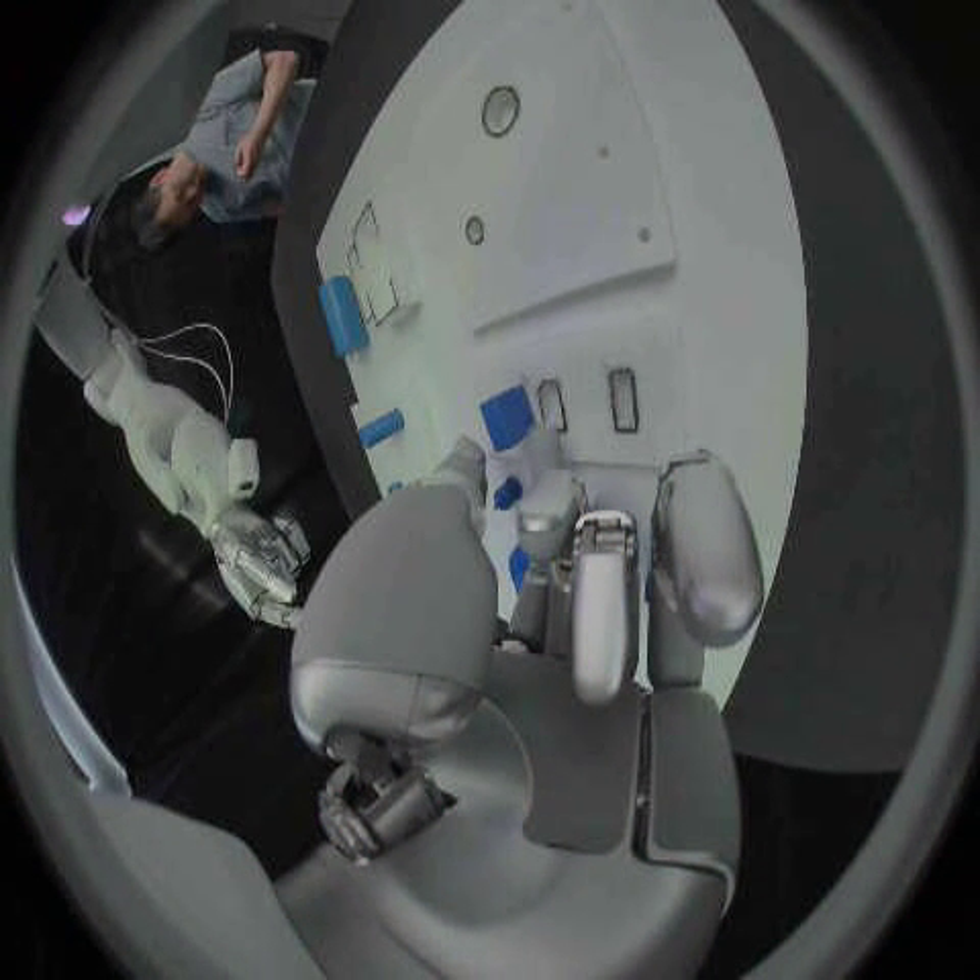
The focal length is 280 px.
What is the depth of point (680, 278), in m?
0.083
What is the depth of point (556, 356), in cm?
12.7
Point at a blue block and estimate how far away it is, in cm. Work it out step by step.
Pixel: (337, 301)
Opposite edges: (331, 277), (353, 350)
Size in the image = √((353 - 331)² + (350 - 277)²) = 76 px
Actual size ≈ 6.1 cm
Distance = focal length × actual size / size in the image = 280 × 6.1 / 76 = 22.5 cm
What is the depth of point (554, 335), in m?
0.124
